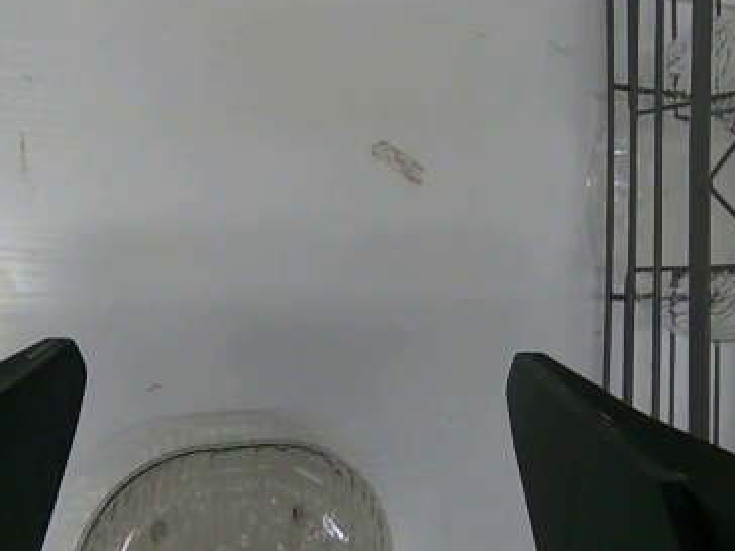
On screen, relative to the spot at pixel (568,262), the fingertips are lower.
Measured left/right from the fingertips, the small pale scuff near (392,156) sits 38 mm to the right.
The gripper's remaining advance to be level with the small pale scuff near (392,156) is 212 mm.
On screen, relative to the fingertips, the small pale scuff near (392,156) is higher.
